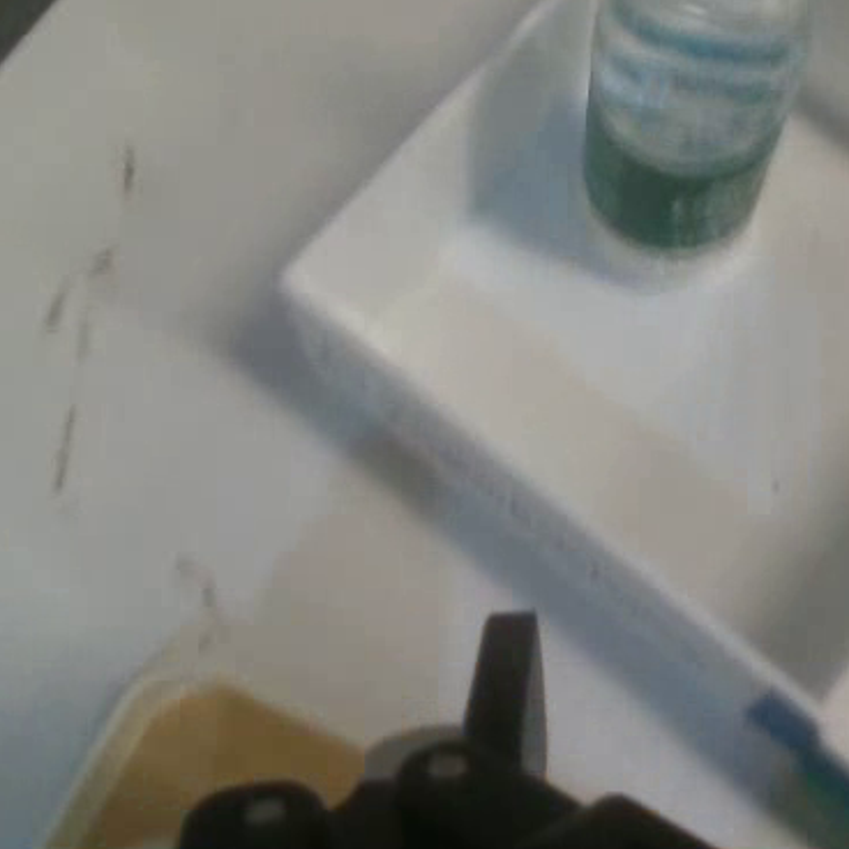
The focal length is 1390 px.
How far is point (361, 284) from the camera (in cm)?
45.0
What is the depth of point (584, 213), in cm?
48.2
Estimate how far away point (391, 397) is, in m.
0.42
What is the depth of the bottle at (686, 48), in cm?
37.5
